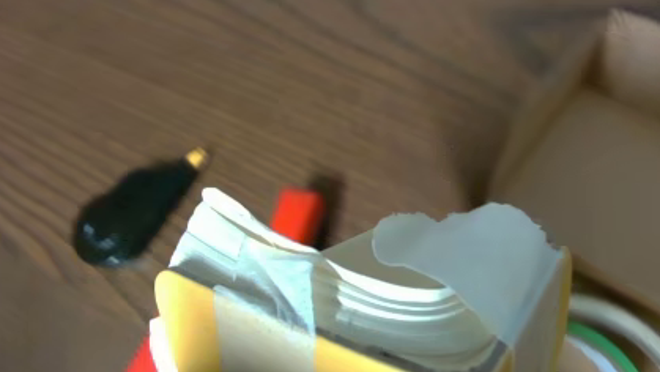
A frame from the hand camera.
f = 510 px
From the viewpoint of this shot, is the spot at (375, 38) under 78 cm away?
Yes
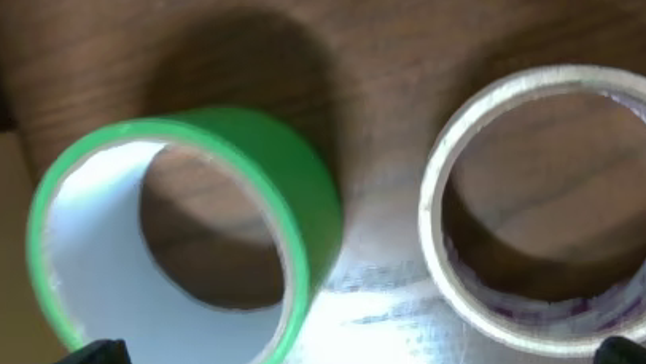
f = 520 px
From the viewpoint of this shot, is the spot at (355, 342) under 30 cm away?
Yes
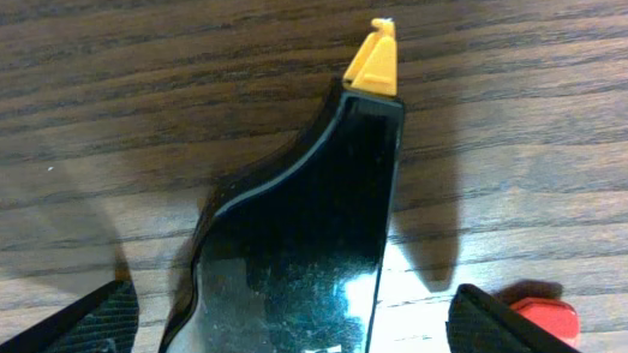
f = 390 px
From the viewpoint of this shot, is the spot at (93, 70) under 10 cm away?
Yes
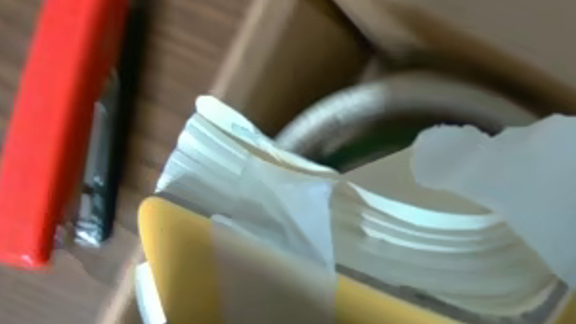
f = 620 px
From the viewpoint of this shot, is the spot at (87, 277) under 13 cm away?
No
